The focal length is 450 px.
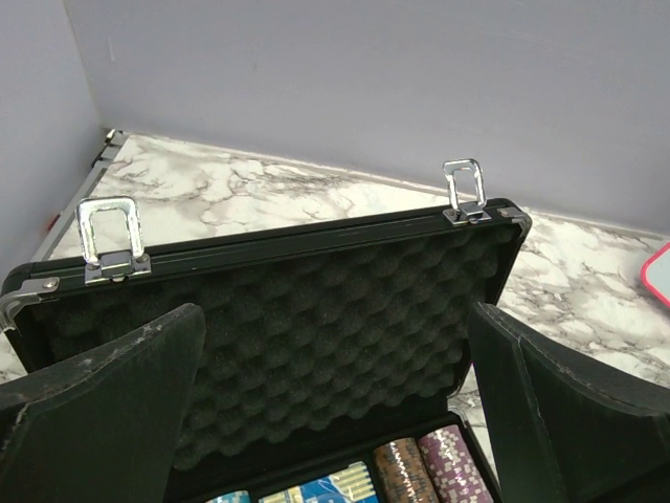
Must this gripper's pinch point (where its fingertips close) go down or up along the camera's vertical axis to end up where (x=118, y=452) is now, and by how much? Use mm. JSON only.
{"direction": "down", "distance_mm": 21}

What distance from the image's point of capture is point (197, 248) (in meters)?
0.237

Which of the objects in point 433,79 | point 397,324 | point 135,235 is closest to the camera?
point 135,235

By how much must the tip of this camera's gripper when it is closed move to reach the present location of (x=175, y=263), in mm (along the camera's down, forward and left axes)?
(-15, 79, 80)

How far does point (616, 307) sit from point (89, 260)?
59.8 centimetres

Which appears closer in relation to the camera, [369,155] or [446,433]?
[446,433]

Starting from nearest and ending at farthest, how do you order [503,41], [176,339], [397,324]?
1. [176,339]
2. [397,324]
3. [503,41]

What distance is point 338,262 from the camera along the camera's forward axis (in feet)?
0.882

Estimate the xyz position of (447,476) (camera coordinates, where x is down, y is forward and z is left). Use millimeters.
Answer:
(186, 367, -93)

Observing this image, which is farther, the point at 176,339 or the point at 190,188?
the point at 190,188

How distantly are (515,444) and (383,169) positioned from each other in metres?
0.569

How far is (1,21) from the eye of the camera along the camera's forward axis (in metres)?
0.438

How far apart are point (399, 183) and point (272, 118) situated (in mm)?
197

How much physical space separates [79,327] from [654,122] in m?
0.643

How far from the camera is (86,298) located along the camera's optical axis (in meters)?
0.223

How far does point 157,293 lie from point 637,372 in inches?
21.03

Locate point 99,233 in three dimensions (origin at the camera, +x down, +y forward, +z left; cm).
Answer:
(-2.1, 52.1, 26.3)

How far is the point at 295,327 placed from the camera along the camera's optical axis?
11.60 inches

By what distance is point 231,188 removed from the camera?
1.959 ft

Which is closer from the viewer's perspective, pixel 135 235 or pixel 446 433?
pixel 135 235

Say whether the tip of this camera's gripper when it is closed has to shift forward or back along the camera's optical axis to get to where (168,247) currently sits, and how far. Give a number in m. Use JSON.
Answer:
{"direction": "forward", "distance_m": 0.084}

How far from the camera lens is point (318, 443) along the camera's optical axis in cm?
37.3

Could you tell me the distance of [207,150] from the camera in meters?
0.635

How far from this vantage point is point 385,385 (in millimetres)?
380

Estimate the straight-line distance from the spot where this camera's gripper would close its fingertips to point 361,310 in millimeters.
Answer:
159

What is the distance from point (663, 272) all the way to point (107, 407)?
0.676 metres

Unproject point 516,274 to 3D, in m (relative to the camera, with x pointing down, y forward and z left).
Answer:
(0.029, 0.577, -0.237)
